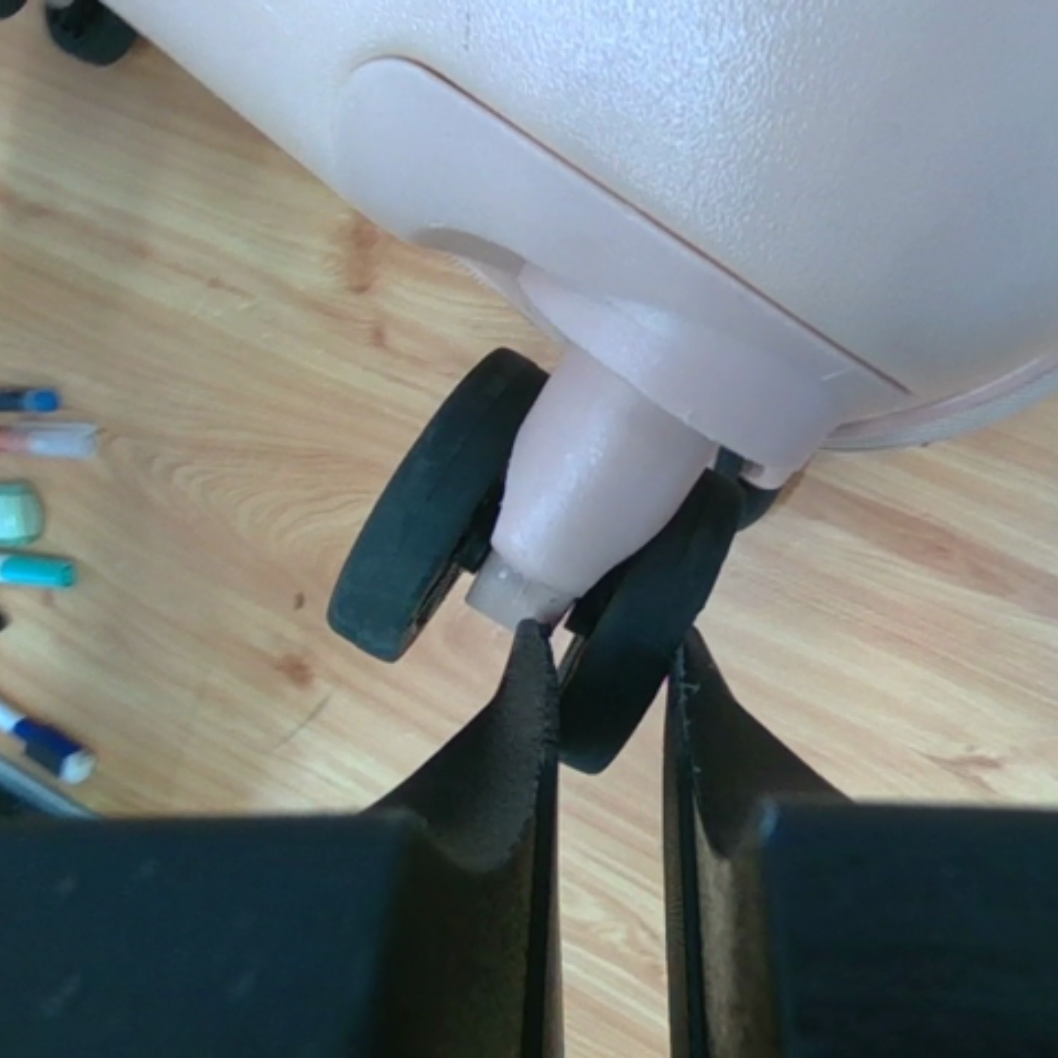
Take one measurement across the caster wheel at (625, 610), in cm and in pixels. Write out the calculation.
True size ≈ 1.4 cm
Endpoints: (591, 592), (681, 640)
Size in the image = sqrt((681 - 591)^2 + (640 - 592)^2) = 102 px
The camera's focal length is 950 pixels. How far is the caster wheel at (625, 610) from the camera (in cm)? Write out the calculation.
Distance = focal length * true size / size in the image = 950 * 1.4 / 102 = 13.0 cm
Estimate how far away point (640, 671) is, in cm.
11.9
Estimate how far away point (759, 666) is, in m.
0.332
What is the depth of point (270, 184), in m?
0.359
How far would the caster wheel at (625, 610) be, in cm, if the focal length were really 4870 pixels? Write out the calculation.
Distance = focal length * true size / size in the image = 4870 * 1.4 / 102 = 66.8 cm
